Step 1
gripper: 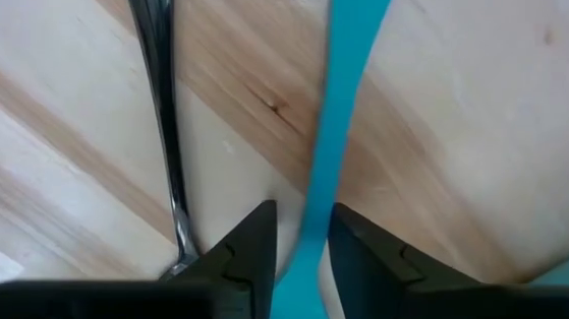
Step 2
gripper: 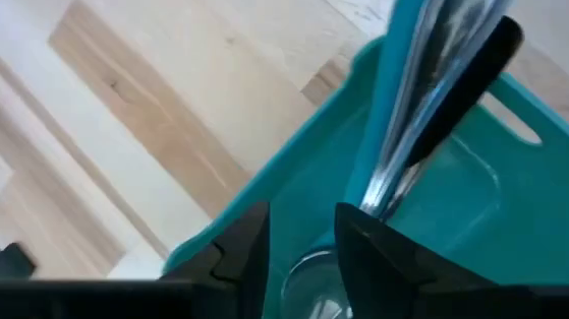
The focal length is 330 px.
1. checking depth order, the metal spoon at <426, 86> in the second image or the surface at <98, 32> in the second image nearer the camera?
The metal spoon at <426, 86> in the second image, by the look of it.
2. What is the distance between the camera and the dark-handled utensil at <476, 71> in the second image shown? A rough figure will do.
It's about 0.10 metres away.
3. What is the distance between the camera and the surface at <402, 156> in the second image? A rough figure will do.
I'd estimate 0.12 metres.
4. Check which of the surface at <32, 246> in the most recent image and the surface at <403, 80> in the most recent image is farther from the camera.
The surface at <32, 246> in the most recent image, it's more distant.
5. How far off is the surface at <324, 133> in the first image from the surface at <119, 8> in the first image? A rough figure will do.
Somewhere around 0.07 metres.
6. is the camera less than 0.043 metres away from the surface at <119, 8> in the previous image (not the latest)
no
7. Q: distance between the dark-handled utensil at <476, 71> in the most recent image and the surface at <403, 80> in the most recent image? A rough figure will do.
Somewhere around 0.02 metres.
